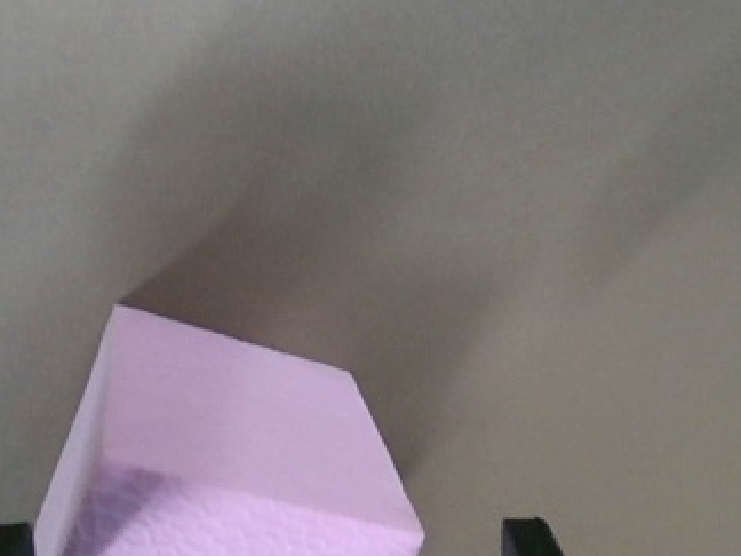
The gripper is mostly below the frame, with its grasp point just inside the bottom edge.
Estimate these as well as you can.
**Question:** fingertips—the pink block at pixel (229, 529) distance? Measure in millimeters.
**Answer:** 24 mm.

